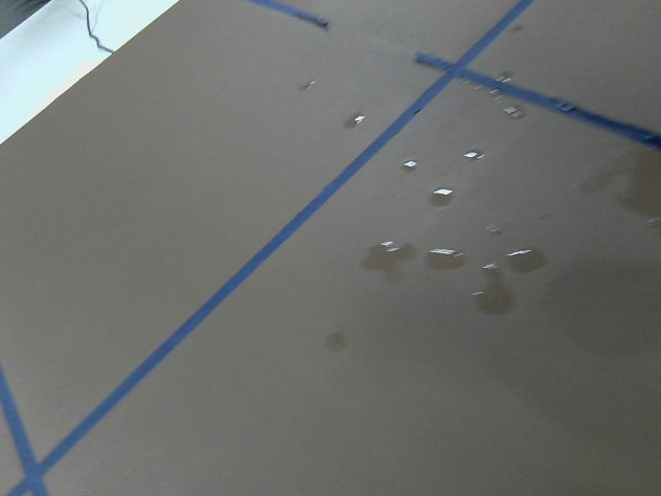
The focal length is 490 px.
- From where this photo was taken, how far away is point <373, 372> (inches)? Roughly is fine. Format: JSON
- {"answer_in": 10}
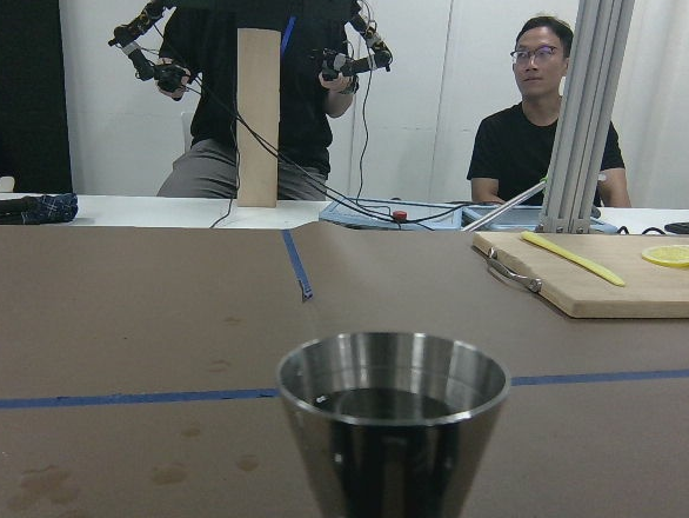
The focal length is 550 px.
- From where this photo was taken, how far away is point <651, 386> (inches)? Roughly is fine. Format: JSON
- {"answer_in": 15}
